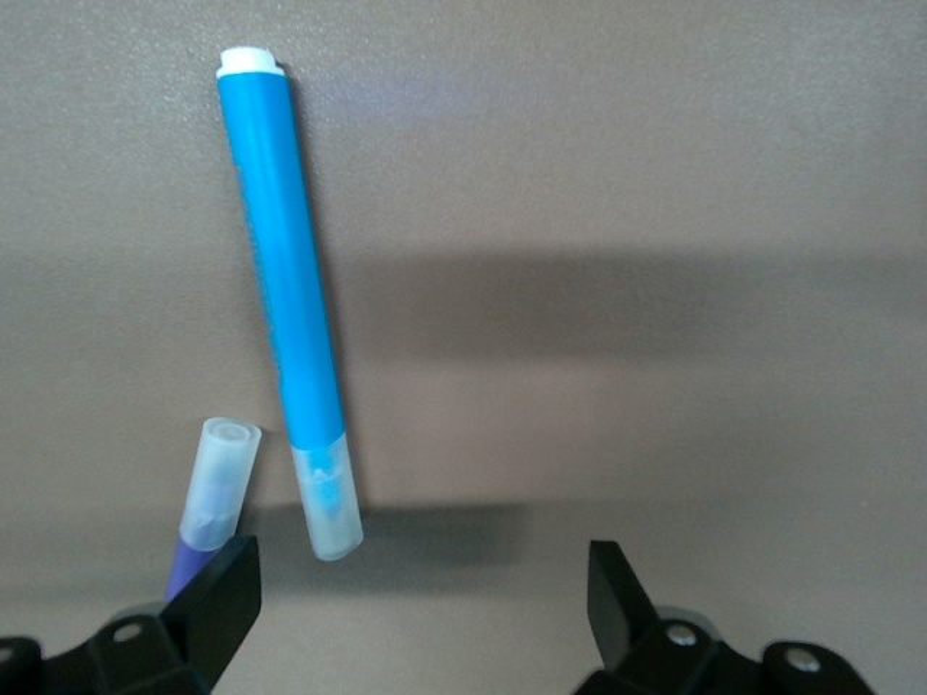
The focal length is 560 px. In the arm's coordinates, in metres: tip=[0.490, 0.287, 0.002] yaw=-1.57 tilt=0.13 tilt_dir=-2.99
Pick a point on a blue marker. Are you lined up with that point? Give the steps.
Blue marker: pixel (252, 83)
Where the gripper would land: (430, 541)
Offset right in the picture ~ -0.036 m
Offset up in the picture ~ 0.125 m
Picture right, in the arm's axes = (cos(yaw), sin(yaw)) = (cos(-1.57), sin(-1.57)) = (0.001, -1.000)
Picture up, in the arm's axes = (-sin(yaw), cos(yaw)) = (1.000, 0.001)
Move = offset right * picture right + offset up * picture up = -0.036 * (0.001, -1.000) + 0.125 * (1.000, 0.001) = (0.125, 0.036) m
Target = tip + move = (0.490, 0.287) + (0.125, 0.036) = (0.615, 0.323) m
Length of the move = sqrt(0.125**2 + 0.036**2) = 0.130 m
Lined up (within 0.02 m)? 0.130 >= 0.02, so no
